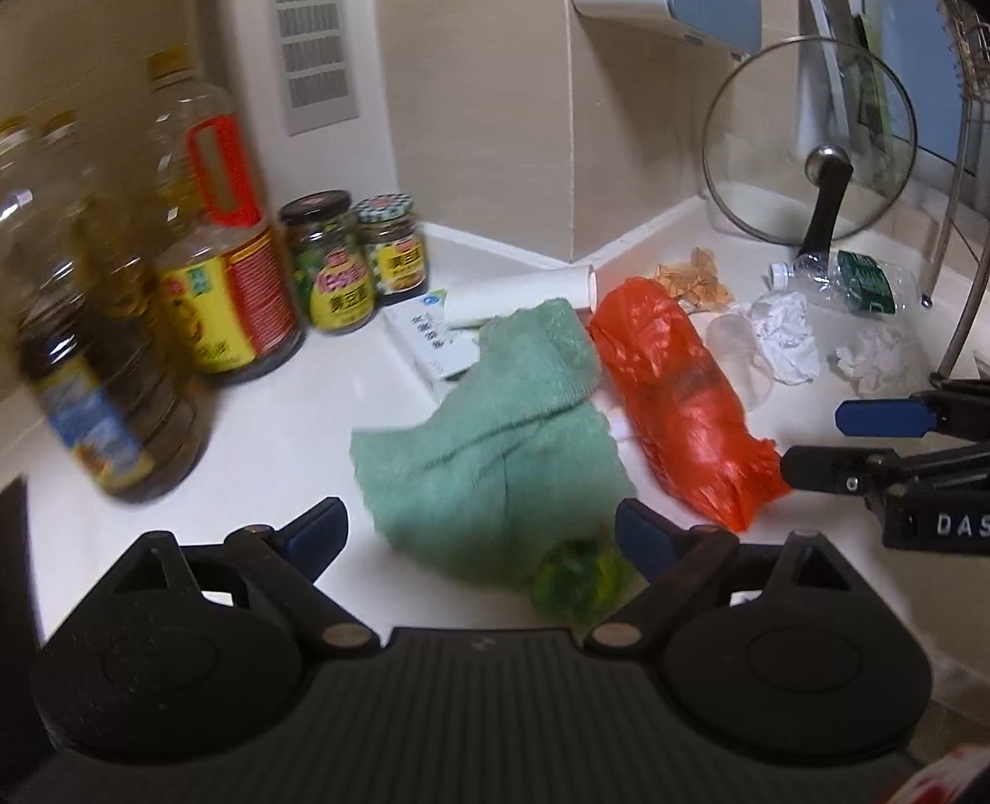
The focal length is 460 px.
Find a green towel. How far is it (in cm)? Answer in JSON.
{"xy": [513, 470], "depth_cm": 25.7}
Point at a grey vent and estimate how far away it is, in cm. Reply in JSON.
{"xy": [317, 82], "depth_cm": 34.4}
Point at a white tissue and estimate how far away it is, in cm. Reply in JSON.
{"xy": [778, 316], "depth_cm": 31.8}
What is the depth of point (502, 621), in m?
0.206
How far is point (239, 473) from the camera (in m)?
0.292
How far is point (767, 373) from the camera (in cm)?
32.6
